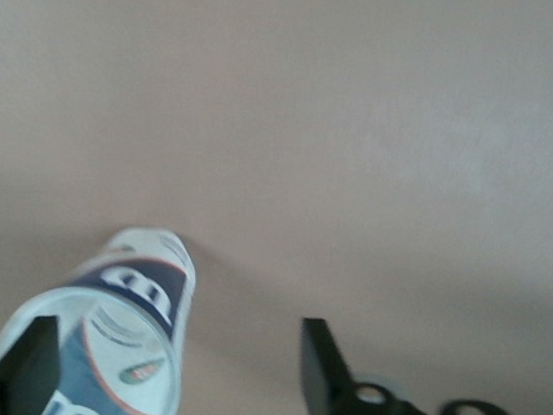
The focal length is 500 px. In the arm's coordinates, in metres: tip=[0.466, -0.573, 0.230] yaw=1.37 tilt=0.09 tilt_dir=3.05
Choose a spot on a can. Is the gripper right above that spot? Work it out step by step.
Can: at (122, 310)
Where the gripper would land: (201, 242)
Gap right in the picture ~ -0.027 m
Gap up in the picture ~ 0.003 m
Picture right, in the arm's axes = (cos(yaw), sin(yaw)) = (cos(1.37), sin(1.37)) = (0.199, 0.980)
Picture up, in the arm's axes = (-sin(yaw), cos(yaw)) = (-0.980, 0.199)
Move = gap right * picture right + gap up * picture up = -0.027 * (0.199, 0.980) + 0.003 * (-0.980, 0.199) = (-0.008, -0.026) m
New position = tip + move = (0.466, -0.573) + (-0.008, -0.026) = (0.458, -0.599) m
Length of the move = sqrt((-0.008)**2 + (-0.026)**2) = 0.027 m
Lined up (within 0.02 m)? 0.027 >= 0.02, so no
